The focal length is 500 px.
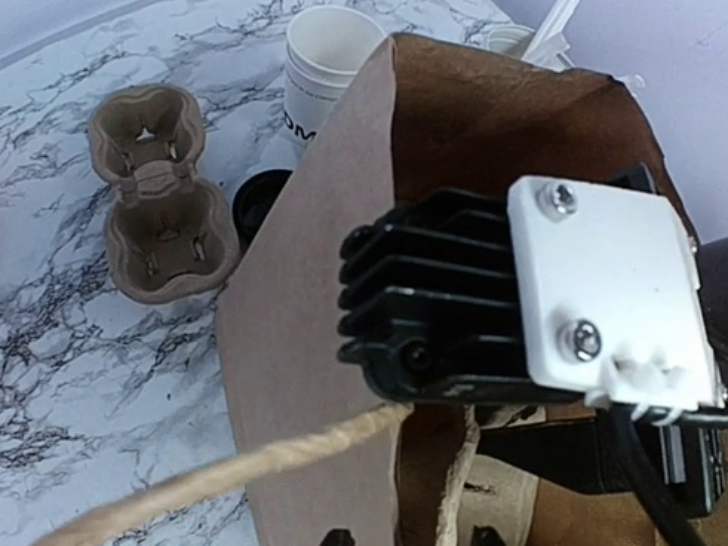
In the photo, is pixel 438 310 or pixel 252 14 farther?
pixel 252 14

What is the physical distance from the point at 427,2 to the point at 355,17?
29.5cm

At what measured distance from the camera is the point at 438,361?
75mm

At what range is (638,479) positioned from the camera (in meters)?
0.074

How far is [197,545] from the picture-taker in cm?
33.7

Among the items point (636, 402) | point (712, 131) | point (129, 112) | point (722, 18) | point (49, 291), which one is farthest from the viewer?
point (712, 131)

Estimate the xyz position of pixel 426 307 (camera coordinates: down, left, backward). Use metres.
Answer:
(0.005, -0.009, -0.074)

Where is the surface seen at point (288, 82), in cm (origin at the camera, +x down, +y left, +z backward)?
(-16.9, 6.9, -42.1)

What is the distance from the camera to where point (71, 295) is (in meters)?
0.384

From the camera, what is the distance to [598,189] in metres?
0.086

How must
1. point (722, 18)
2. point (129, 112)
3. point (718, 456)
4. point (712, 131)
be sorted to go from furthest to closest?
point (712, 131)
point (722, 18)
point (129, 112)
point (718, 456)

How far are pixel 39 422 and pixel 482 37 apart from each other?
69.0 cm

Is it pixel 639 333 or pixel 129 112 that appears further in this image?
pixel 129 112

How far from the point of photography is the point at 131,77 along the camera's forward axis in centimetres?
47.7

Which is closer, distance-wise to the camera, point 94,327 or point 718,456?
point 718,456

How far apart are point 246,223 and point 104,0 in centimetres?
37.4

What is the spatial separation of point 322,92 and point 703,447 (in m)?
0.383

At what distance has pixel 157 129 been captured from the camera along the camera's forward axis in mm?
449

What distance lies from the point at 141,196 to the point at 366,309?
364mm

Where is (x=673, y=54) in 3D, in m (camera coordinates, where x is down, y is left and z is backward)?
(-0.310, -0.422, -0.557)

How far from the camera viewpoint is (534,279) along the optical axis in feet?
0.242

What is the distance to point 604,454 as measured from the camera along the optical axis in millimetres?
115
